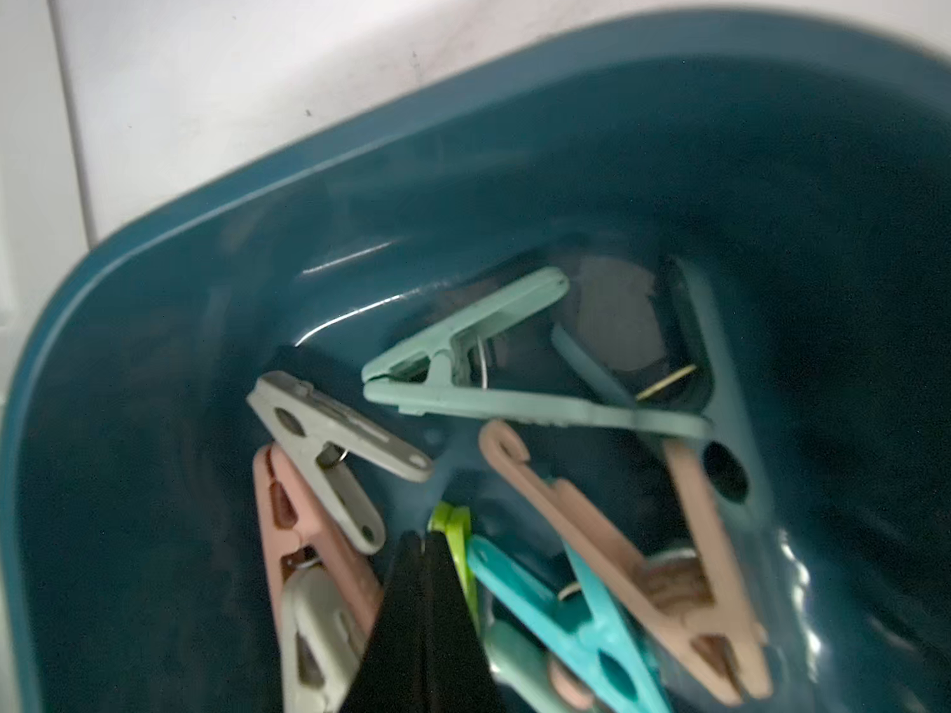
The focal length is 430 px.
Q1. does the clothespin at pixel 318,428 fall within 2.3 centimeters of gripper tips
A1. no

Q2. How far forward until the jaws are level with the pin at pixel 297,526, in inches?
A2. 0.7

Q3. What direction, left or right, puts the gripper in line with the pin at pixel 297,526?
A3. left

